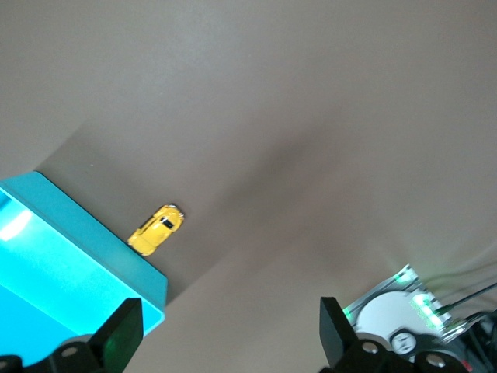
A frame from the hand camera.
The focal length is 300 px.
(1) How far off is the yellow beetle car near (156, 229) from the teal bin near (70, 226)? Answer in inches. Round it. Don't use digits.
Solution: five inches
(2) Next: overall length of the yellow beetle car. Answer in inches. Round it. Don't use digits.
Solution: four inches
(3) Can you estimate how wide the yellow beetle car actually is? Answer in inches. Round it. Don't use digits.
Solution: two inches
